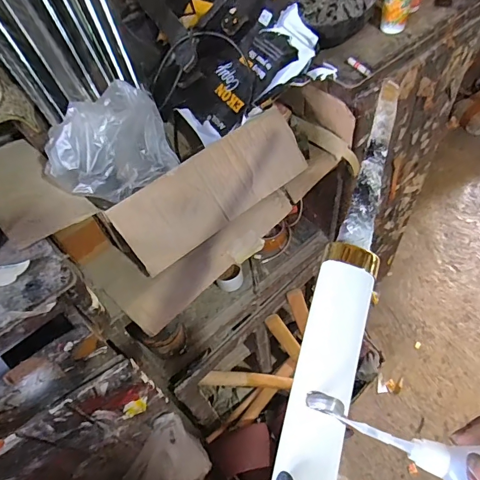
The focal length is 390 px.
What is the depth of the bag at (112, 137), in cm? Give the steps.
Endpoints: (47, 177), (162, 118)
Physical span ≈ 17.4 cm
Apparent span = √((162 − 47)² + (177 − 118)²) = 129 px
Distance from the camera = focal length × physical span / apparent span = 390 × 17.4 / 129 = 52.6 cm
